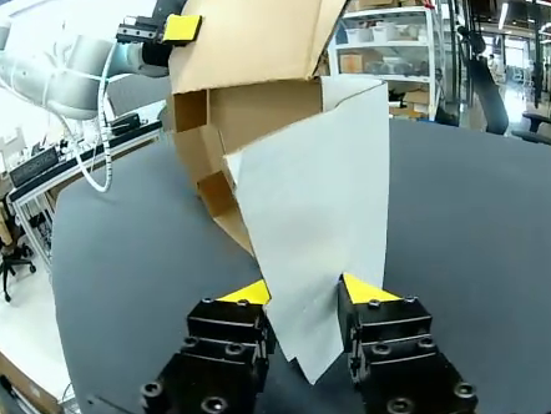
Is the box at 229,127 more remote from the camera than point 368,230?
yes

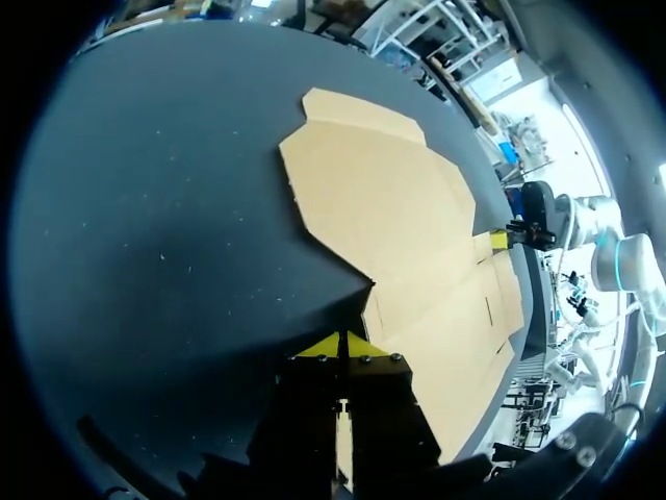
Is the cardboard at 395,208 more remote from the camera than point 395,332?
yes

